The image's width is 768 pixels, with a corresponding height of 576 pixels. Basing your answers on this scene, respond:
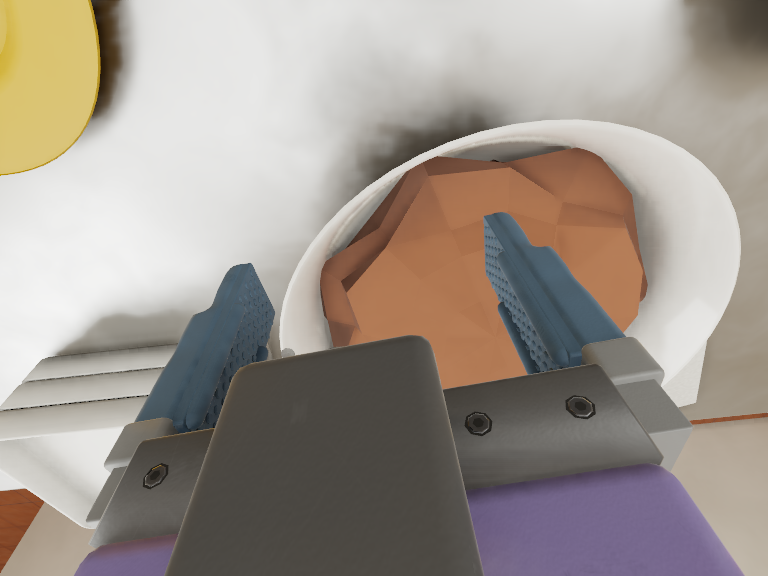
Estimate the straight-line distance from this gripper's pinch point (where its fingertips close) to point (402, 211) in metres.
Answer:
0.09

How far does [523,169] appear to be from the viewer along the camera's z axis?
22.7 cm

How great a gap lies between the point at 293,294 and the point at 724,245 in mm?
258

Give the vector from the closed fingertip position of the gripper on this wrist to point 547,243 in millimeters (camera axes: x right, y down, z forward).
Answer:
(106, -19, 73)

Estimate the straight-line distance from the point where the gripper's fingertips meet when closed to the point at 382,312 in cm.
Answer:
10.8

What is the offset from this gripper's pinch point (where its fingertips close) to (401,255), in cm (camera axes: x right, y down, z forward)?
(1.6, -1.1, 7.5)

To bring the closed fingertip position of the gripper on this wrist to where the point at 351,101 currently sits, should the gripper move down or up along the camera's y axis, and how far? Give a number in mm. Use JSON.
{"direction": "up", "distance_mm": 111}

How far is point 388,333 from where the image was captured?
0.27 metres

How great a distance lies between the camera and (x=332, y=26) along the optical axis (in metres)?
0.22

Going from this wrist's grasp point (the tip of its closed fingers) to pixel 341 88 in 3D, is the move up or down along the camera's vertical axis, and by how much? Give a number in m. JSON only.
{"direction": "up", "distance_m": 0.117}

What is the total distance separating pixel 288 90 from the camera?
235 mm

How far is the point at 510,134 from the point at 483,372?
179 mm

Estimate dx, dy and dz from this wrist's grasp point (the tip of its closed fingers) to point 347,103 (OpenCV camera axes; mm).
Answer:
(-18, -110, 83)

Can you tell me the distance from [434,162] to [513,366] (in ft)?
0.56

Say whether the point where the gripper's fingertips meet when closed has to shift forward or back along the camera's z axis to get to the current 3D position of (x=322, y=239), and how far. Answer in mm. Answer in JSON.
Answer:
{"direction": "forward", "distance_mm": 40}

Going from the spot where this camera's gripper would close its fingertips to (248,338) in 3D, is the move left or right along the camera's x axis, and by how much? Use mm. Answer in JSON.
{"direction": "left", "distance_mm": 44}

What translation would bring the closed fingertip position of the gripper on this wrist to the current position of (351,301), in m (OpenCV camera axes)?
(-0.017, 0.018, 0.097)

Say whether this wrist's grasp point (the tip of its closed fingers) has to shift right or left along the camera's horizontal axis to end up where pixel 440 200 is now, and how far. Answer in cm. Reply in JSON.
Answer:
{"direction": "right", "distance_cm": 3.9}

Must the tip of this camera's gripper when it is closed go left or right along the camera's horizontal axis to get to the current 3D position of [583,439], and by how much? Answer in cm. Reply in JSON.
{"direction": "right", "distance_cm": 3.7}

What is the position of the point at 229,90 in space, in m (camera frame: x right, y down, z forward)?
(-0.096, -0.123, 0.233)
